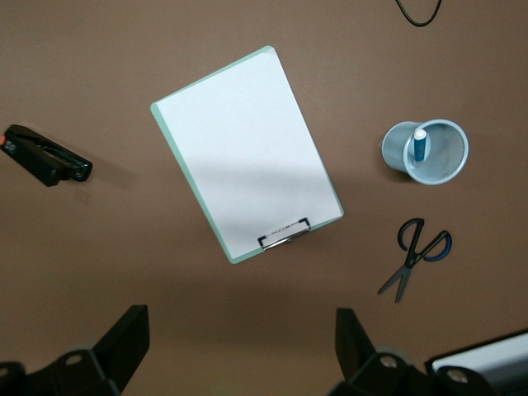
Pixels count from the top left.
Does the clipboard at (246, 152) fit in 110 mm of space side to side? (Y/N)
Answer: N
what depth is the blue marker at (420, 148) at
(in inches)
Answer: The camera is 17.9 in from the blue marker at (420, 148).
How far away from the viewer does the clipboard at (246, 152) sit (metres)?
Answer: The clipboard at (246, 152) sits about 0.538 m away.
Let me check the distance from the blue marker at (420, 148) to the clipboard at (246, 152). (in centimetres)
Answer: ~26.7 cm
